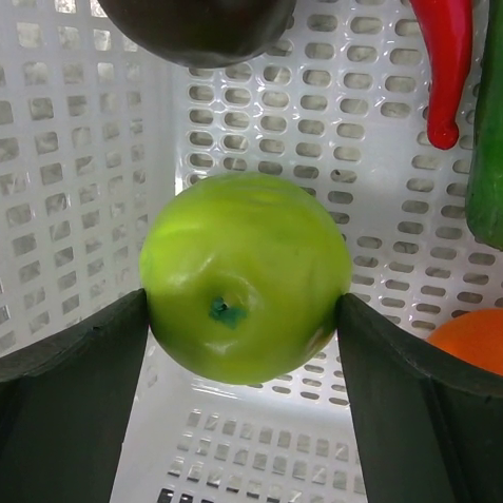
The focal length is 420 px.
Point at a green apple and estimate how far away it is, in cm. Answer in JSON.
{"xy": [243, 276], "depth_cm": 12.4}
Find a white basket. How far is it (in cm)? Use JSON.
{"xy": [16, 158], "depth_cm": 12.5}
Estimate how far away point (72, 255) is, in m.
0.15
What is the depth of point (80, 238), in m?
0.15
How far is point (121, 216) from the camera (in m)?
0.17
